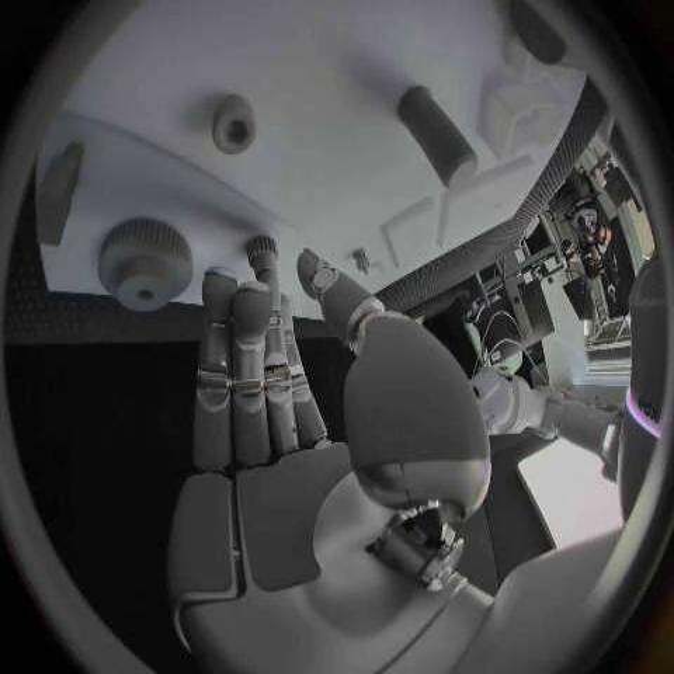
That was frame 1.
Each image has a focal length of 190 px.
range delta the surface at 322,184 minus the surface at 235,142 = 4.6 centimeters.
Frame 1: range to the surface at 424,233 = 17.9 centimeters.
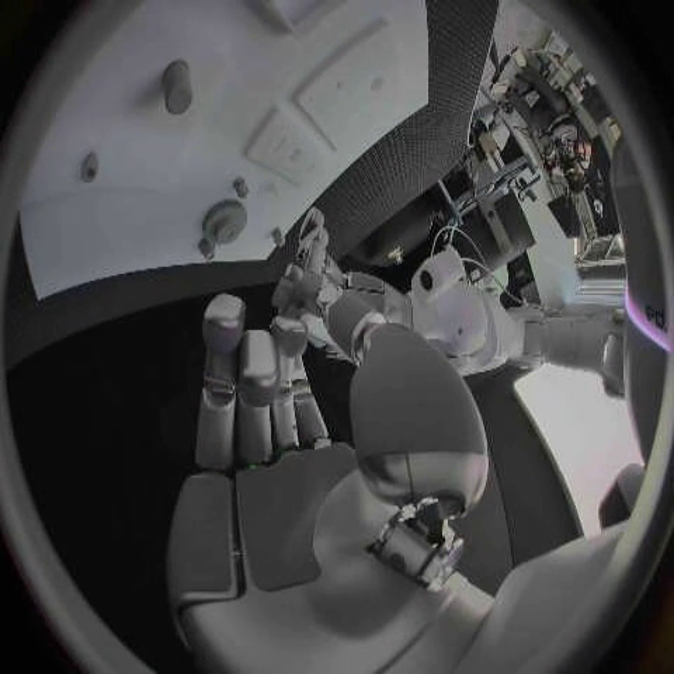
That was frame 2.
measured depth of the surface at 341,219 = 42.6 centimeters.
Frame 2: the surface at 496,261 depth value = 88.5 centimeters.
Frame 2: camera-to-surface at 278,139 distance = 14.8 centimeters.
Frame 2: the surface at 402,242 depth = 136.2 centimeters.
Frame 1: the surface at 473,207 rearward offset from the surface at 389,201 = 2.9 centimeters.
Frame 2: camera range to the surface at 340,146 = 20.7 centimeters.
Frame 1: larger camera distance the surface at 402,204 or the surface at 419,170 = The surface at 402,204.
